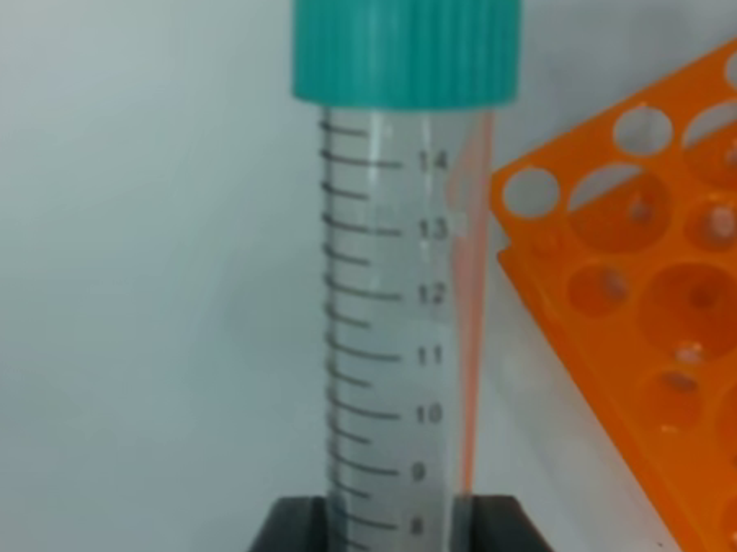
Please report how much more distance separates the camera from pixel (216,327) than from pixel (687,177). I need it in centimetres. Digits only. 7.6
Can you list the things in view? A capped plastic tube, an orange rack with holes, two dark gripper fingers and a pale surface.
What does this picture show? A clear graduated tube with a teal screw cap is between dark gripper fingers over a pale surface, with an orange rack full of round holes to the right.
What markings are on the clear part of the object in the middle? Dark graduation lines and numbers
